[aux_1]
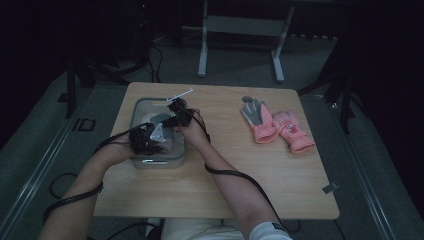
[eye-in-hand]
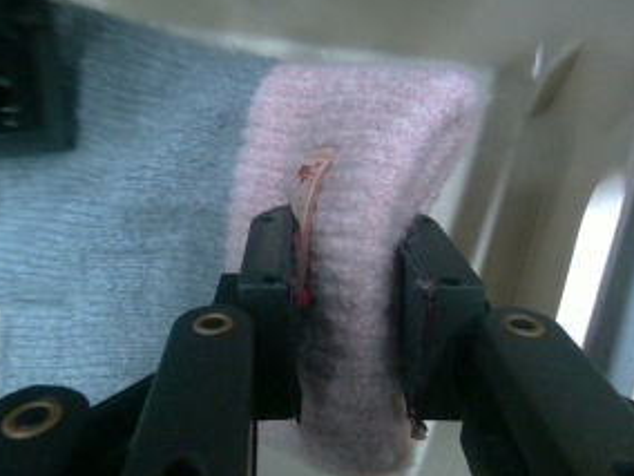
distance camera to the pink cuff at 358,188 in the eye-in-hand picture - 3.8in
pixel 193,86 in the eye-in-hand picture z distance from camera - 5.3in
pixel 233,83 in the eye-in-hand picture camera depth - 5.5in
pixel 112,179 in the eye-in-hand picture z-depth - 5.1in
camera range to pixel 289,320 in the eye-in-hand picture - 3.0in
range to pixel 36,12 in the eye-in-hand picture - 3.5in
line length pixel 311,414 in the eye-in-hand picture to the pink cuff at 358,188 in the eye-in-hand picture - 1.8in
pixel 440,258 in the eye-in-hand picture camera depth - 3.3in
